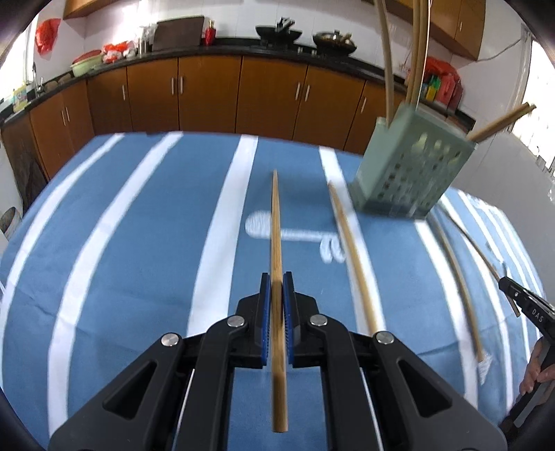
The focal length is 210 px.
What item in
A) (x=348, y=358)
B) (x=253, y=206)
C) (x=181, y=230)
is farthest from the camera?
(x=253, y=206)

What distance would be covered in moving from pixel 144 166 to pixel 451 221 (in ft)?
1.667

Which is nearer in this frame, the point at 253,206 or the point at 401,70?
the point at 253,206

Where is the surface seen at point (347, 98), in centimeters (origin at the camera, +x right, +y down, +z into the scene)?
(44.9, -80.5, 113.7)

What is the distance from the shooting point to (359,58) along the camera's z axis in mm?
1317

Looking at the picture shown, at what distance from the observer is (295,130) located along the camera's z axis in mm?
1309

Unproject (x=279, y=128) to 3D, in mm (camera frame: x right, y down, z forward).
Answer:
(13, -629, 1300)

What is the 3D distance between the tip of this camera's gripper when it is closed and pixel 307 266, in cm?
6.5

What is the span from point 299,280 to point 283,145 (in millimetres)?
238

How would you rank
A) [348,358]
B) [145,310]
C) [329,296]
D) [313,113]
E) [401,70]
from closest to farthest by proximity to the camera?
[348,358]
[145,310]
[329,296]
[313,113]
[401,70]

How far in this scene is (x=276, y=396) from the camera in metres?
0.084

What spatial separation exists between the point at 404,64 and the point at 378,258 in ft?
7.074

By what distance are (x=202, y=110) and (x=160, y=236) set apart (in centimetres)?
126.5

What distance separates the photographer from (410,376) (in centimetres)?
4.7

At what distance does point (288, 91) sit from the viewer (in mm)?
1104

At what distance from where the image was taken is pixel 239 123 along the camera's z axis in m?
1.250

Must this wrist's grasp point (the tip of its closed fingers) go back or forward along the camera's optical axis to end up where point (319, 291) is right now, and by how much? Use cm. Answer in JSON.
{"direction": "forward", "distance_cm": 4.2}

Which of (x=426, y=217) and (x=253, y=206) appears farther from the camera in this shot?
(x=426, y=217)

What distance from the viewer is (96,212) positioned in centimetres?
18.2

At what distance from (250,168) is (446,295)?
0.299 meters

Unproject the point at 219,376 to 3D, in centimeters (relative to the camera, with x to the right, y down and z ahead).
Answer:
(-1.7, 4.5, 5.0)

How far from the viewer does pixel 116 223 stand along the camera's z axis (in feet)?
0.587

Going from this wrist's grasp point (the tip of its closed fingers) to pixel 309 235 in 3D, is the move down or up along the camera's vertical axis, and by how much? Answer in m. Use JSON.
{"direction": "up", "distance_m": 0.025}

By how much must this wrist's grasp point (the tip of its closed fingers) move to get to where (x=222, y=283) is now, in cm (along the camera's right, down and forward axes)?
(-4.4, 1.2, 3.3)

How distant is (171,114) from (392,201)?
1.396 meters

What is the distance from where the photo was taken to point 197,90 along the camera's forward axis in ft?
3.422

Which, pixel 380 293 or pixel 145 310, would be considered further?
pixel 380 293
